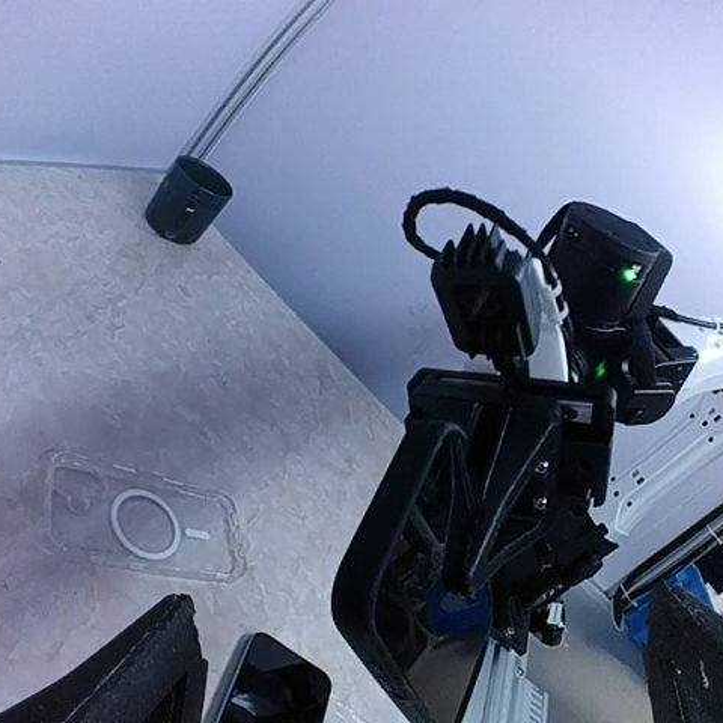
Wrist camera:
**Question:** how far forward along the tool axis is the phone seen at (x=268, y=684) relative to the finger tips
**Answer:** 0.112m

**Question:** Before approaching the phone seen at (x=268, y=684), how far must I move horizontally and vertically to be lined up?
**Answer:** left: 0.097m and down: 0.233m

